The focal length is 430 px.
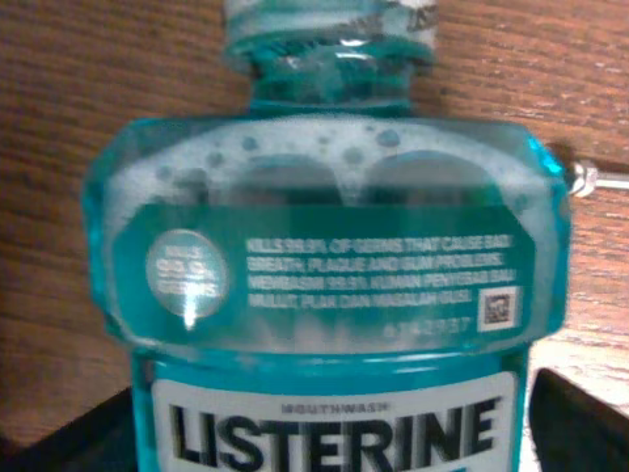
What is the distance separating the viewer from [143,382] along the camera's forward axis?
7.0 centimetres

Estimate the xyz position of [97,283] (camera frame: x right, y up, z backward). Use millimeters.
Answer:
(-31, -7, -64)

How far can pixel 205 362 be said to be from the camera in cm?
6.2

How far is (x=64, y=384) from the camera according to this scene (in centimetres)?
10.5

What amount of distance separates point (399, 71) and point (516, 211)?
26 mm

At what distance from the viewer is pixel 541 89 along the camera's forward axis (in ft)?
0.293

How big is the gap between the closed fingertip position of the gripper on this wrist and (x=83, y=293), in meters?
0.064

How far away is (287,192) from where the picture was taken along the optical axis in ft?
0.179

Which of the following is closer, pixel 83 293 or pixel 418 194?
pixel 418 194

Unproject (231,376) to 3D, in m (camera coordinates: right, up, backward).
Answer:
(-0.012, -0.020, -0.062)

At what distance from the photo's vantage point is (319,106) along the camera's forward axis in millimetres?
59

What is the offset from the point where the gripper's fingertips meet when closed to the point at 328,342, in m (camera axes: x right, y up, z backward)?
(-0.006, 0.020, 0.038)

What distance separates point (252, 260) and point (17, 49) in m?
0.078

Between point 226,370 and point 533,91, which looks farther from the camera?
point 533,91

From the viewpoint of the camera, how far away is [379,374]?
6.0cm

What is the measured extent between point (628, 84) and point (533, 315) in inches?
2.60

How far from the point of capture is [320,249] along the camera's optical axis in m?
0.054

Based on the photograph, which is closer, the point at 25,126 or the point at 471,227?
the point at 471,227

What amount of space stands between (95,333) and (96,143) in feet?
0.142

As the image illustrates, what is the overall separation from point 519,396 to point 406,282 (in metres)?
0.033

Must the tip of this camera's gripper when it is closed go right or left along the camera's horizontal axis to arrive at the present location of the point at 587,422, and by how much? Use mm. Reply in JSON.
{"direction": "right", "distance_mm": 37}

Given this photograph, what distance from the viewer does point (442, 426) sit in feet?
0.204

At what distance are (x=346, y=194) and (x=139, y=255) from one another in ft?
0.096

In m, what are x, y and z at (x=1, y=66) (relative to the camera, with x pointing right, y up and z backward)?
(-0.065, 0.035, -0.094)
